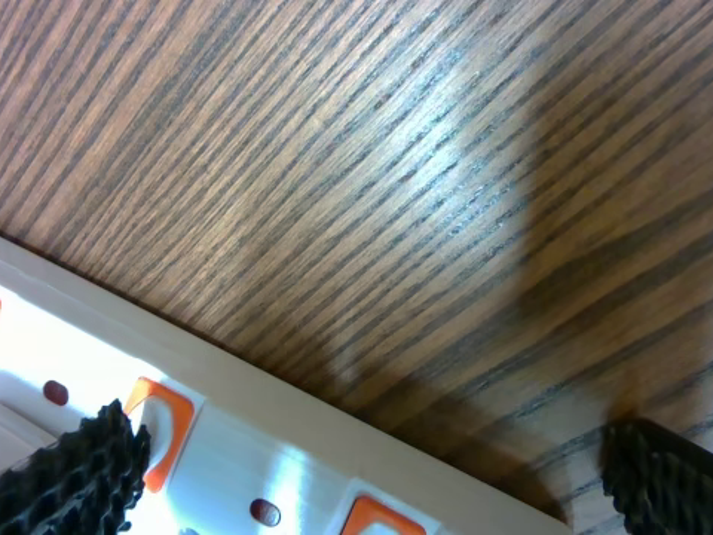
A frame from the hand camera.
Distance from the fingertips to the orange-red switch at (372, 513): 0.5in.
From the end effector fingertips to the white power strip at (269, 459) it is 1.0in.
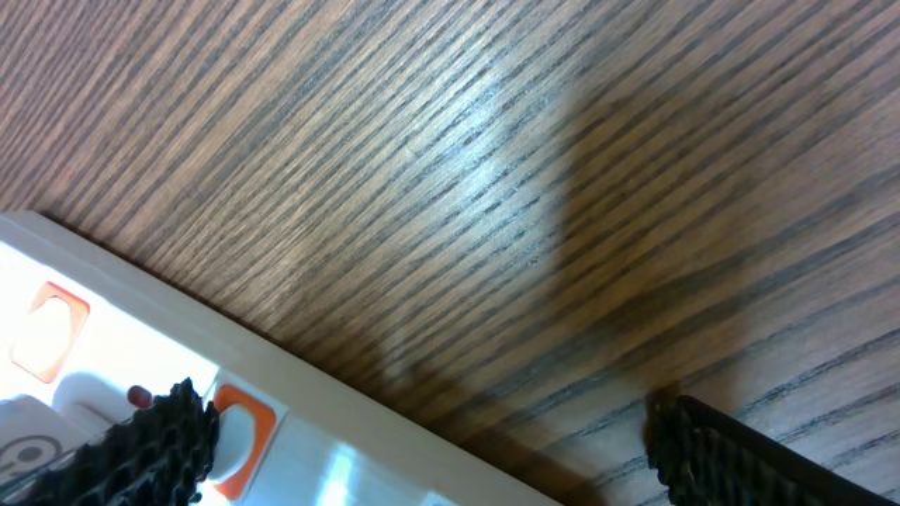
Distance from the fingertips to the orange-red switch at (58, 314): 3.8in.
